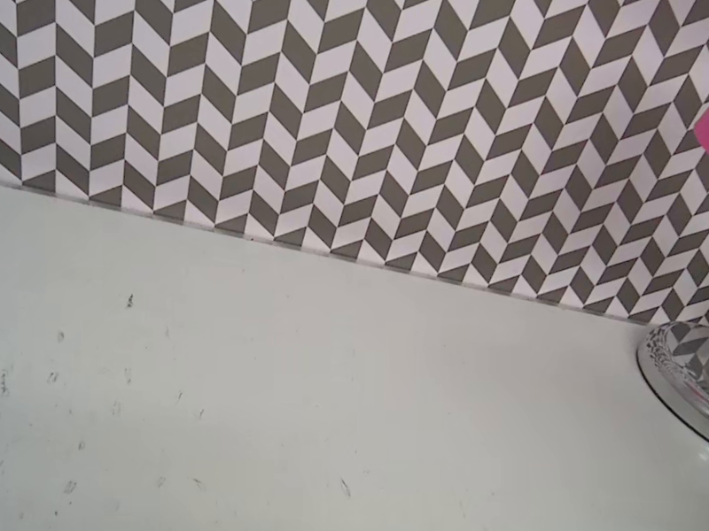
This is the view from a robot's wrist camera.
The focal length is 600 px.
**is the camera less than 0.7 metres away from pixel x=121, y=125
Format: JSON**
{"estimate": true}

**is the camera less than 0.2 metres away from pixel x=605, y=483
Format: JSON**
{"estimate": false}

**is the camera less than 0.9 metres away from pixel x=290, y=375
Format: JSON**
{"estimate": true}

